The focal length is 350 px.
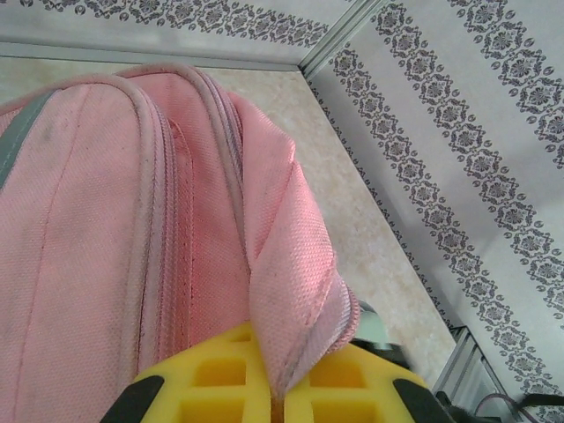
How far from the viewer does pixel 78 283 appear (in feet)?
0.382

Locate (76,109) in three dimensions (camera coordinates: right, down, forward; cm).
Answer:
(-8.7, -4.5, 14.9)

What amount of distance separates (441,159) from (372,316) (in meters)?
0.395

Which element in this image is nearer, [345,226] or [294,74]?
[345,226]

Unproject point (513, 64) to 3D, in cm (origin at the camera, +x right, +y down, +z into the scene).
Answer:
(42.5, -26.8, 61.3)

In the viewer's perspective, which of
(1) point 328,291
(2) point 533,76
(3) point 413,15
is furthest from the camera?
(3) point 413,15

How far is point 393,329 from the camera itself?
0.630m

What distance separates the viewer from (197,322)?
0.113 m

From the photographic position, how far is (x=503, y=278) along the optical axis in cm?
71.1

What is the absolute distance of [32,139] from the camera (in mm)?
144

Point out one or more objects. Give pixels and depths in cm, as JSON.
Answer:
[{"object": "backpack", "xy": [106, 220], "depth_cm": 12.4}]

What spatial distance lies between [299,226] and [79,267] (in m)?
0.084

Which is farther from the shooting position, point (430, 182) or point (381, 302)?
point (430, 182)

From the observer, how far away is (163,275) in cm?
11.2

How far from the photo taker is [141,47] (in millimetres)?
552

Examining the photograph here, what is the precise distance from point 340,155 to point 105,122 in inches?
26.35

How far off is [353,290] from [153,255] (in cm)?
53.8

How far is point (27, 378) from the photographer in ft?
0.360
